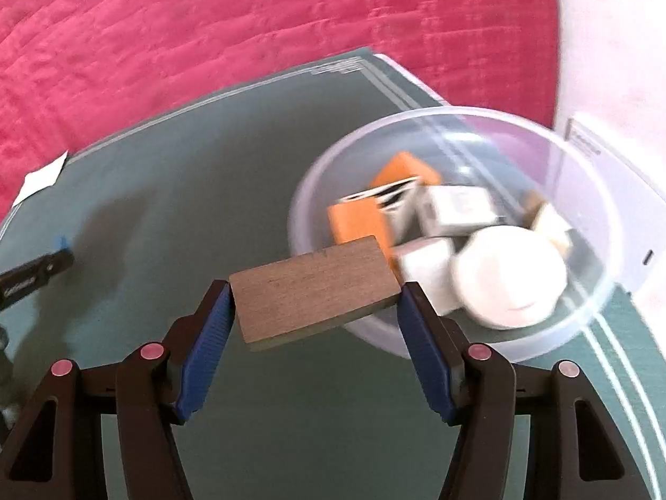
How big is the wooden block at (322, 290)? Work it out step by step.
Real size ≈ 5.9 cm
Opposite edges: (237, 314), (391, 272)
Apparent size = √((391 - 237)² + (314 - 272)²) = 160 px
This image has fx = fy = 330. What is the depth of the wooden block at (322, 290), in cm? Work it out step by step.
Depth = focal length · real size / apparent size = 330 · 5.9 / 160 = 12.2 cm
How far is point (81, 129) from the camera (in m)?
0.534
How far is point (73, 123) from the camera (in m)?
0.523
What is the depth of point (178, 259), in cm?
25.6
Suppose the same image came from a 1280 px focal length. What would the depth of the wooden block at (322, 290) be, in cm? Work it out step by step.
Depth = focal length · real size / apparent size = 1280 · 5.9 / 160 = 47.2 cm
